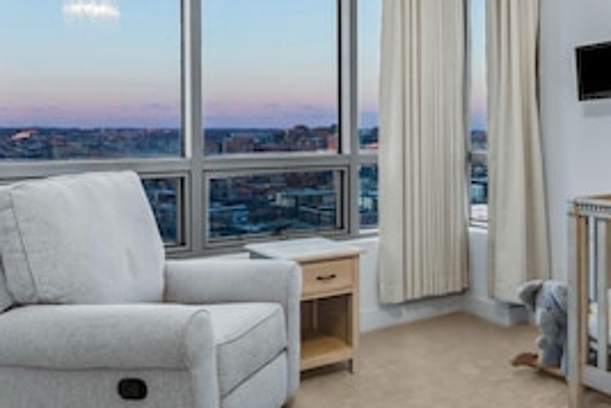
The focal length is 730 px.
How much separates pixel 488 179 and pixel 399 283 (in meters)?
0.75

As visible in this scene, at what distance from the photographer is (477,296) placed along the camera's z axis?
169 inches

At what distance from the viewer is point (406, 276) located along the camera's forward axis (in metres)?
4.05

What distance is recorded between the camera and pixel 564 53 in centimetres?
378

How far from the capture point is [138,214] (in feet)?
9.85

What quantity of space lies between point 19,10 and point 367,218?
2.12 metres

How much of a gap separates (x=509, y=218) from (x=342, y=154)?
39.1 inches

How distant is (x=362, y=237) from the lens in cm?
422

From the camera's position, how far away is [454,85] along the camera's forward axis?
4.10 metres

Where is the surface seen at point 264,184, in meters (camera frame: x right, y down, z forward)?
(-0.21, -0.11, 3.93)

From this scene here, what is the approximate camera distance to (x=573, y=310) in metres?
2.82

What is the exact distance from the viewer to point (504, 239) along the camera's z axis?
401cm

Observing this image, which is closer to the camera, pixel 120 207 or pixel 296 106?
pixel 120 207

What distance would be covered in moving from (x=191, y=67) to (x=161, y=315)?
162 cm

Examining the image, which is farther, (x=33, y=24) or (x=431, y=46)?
(x=431, y=46)

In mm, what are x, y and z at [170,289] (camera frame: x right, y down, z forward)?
(-528, 332, 3062)

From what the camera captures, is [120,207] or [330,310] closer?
[120,207]

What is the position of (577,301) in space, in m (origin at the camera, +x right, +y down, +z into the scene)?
(1.06, 0.37, 2.80)

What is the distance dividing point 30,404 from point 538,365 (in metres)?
2.08

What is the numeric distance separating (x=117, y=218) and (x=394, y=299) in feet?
5.73

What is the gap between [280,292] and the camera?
2.93 metres
